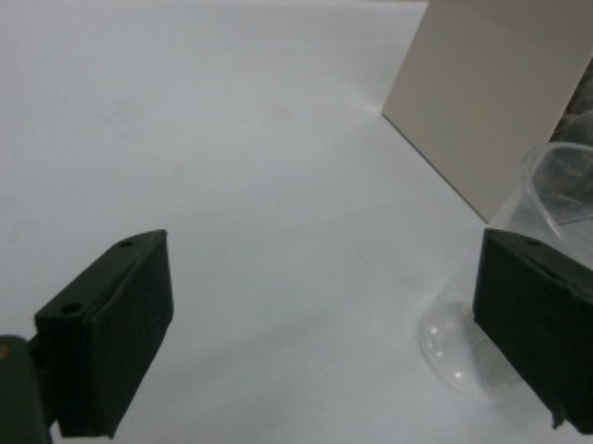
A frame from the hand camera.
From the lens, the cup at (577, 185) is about 21 centimeters away.
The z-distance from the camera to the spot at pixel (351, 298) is 19 centimeters.
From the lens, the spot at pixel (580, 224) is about 27 centimeters away.
